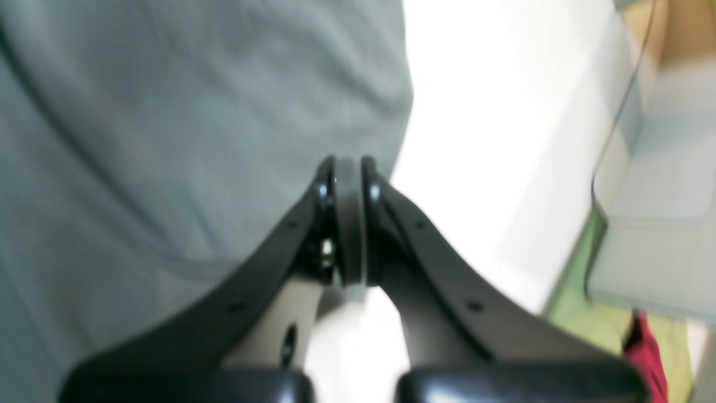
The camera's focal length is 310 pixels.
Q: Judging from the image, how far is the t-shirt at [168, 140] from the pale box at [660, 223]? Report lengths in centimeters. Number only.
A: 48.7
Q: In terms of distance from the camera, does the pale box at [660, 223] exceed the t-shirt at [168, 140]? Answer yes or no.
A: yes
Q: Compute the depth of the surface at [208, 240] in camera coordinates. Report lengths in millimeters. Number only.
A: 164
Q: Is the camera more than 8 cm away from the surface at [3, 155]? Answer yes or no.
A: yes
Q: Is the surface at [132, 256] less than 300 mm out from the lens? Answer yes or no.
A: yes
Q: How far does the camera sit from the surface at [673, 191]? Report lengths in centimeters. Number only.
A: 35.9
